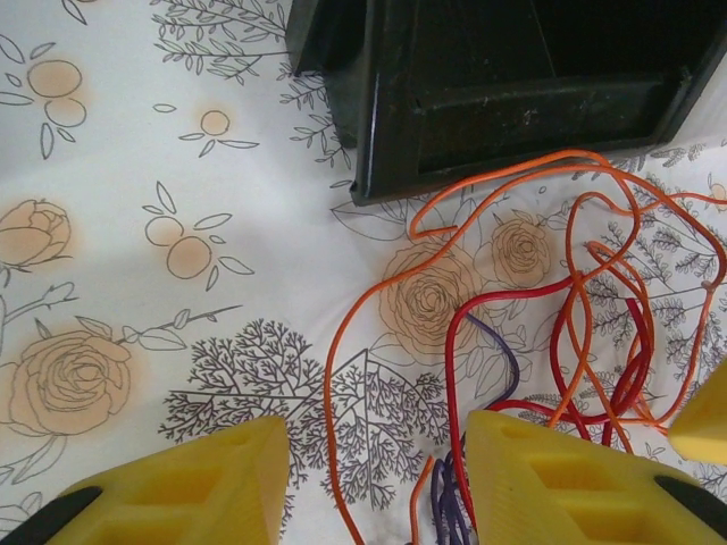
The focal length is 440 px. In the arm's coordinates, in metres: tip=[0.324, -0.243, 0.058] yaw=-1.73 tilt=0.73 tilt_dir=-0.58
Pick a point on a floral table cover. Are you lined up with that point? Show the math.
Floral table cover: pixel (187, 249)
Where the gripper would land if it went straight down: (327, 414)
Offset right in the picture ~ -0.042 m
Offset up in the picture ~ 0.048 m
Picture right, in the arm's axes = (cos(yaw), sin(yaw)) = (cos(-1.73), sin(-1.73)) = (-0.159, -0.987)
Picture up, in the arm's axes = (-sin(yaw), cos(yaw)) = (0.987, -0.159)
Move = offset right * picture right + offset up * picture up = -0.042 * (-0.159, -0.987) + 0.048 * (0.987, -0.159) = (0.054, 0.034) m
Goal = tip + move = (0.324, -0.243) + (0.054, 0.034) = (0.378, -0.209) m
Distance to move = sqrt(0.054**2 + 0.034**2) = 0.064 m
Lined up (within 0.02 m)? 0.064 >= 0.02, so no
